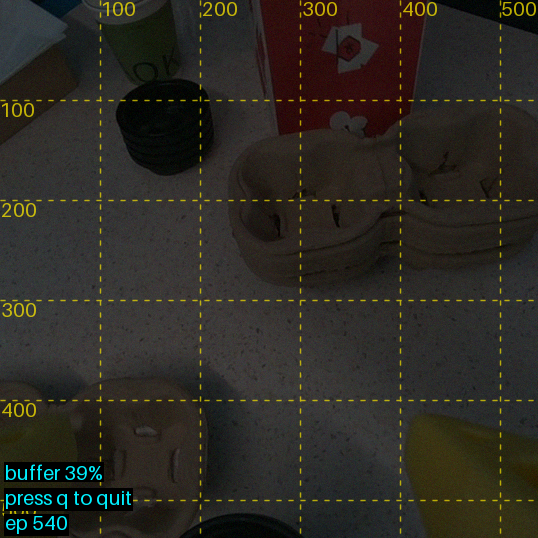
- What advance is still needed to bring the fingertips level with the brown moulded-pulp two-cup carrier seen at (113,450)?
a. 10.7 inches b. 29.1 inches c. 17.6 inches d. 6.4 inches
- d. 6.4 inches
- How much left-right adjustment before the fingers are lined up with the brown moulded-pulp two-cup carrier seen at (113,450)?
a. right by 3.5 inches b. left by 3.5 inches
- b. left by 3.5 inches
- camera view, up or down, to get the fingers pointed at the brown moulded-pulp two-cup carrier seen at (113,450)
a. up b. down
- b. down
